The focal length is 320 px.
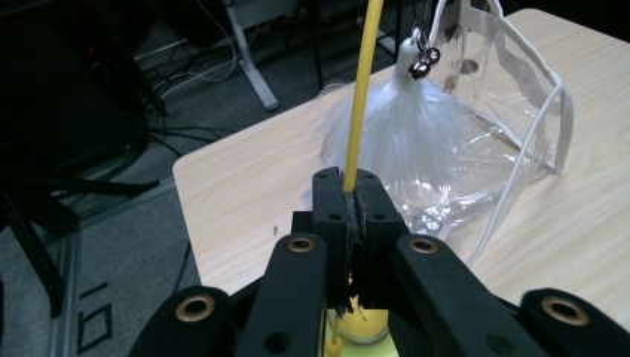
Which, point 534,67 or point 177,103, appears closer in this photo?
point 534,67

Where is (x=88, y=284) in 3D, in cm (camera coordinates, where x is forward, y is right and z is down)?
(115.8, -82.1, 38.3)

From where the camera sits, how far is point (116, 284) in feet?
3.737

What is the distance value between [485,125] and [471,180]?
10.4 cm

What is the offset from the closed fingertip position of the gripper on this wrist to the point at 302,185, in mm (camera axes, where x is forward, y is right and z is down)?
(367, -28, 2)

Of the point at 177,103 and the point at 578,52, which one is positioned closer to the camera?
the point at 578,52

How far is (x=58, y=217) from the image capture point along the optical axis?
126.4 cm

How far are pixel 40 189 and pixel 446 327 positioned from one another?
1.508 meters

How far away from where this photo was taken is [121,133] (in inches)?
58.61

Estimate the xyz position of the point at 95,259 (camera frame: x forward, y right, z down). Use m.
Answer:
(1.222, -0.838, 0.308)

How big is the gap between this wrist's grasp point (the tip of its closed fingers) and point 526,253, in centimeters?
35.5

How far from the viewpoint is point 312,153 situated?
0.518 m

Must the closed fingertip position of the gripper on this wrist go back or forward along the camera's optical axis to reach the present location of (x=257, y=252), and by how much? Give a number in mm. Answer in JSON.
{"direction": "forward", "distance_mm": 309}

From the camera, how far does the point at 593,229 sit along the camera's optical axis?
0.373 metres

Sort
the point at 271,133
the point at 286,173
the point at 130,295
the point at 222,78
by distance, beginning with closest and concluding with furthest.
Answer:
the point at 286,173
the point at 271,133
the point at 130,295
the point at 222,78

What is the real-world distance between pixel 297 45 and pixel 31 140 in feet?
4.723

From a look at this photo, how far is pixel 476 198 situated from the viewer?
1.376ft

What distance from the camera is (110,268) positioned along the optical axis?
3.895 ft

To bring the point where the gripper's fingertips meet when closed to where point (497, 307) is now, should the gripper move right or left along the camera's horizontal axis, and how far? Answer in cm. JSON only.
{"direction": "right", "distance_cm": 2.2}

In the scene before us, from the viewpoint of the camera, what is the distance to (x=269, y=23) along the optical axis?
82.19 inches

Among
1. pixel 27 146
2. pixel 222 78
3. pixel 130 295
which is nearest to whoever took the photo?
pixel 130 295

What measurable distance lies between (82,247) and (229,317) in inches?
60.14

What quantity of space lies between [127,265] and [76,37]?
1.096m

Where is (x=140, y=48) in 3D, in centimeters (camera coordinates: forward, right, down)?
(208.5, -113.7, -85.0)

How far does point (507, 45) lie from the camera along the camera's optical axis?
0.354m

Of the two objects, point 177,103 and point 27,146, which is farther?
point 177,103

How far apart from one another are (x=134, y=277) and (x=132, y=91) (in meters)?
0.997
